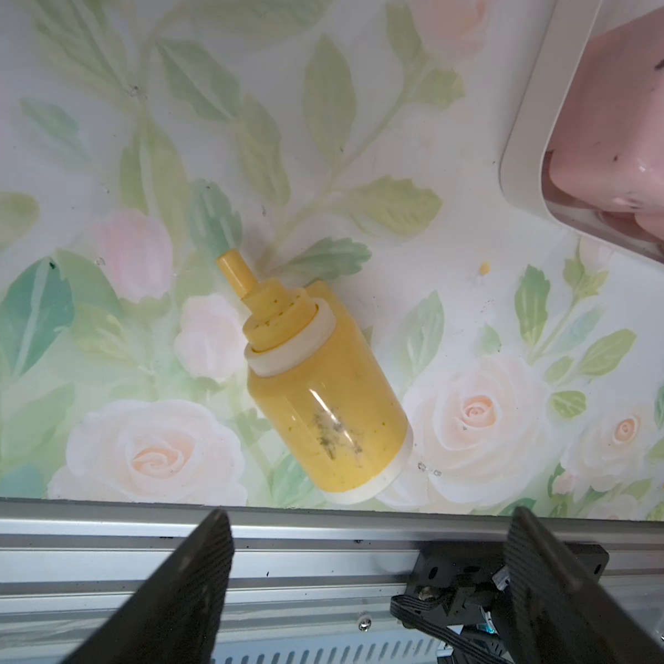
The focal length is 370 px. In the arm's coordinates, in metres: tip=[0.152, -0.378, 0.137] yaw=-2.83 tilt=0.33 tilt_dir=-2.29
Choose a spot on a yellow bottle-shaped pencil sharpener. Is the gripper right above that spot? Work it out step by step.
Yellow bottle-shaped pencil sharpener: at (320, 390)
Going straight down, the gripper lands at: (342, 439)
Gap right in the image: about -0.007 m
Gap up in the image: about 0.019 m
Image right, in the arm's axes = (cos(yaw), sin(yaw)) = (cos(-2.83), sin(-2.83)) = (-0.952, -0.307)
Image up, in the arm's axes = (-sin(yaw), cos(yaw)) = (0.307, -0.952)
Move = gap right * image right + gap up * image up = -0.007 * (-0.952, -0.307) + 0.019 * (0.307, -0.952) = (0.012, -0.016) m
New position = tip + move = (0.152, -0.378) + (0.012, -0.016) = (0.164, -0.394) m
Distance to move = sqrt(0.012^2 + (-0.016)^2) = 0.02000 m
Lined up (within 0.02 m)? 0.02000 >= 0.02, so no
